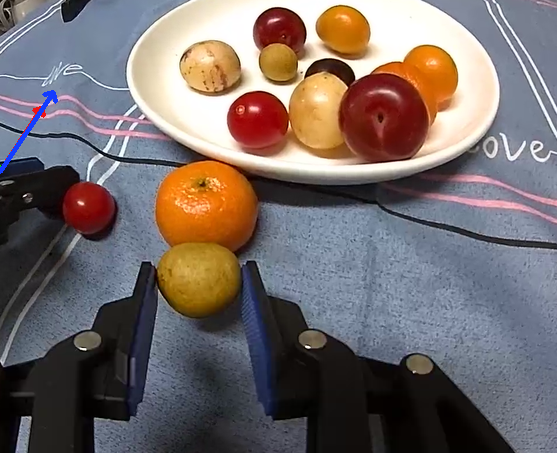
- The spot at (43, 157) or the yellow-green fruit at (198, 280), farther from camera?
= spot at (43, 157)
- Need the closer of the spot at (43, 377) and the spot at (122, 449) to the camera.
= spot at (43, 377)
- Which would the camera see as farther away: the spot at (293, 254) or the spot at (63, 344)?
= spot at (293, 254)
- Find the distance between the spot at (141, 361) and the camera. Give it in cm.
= 8.1
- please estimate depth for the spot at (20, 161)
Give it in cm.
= 16.6
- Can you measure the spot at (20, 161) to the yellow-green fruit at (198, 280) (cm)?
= 14.4
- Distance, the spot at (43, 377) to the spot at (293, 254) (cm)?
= 11.9
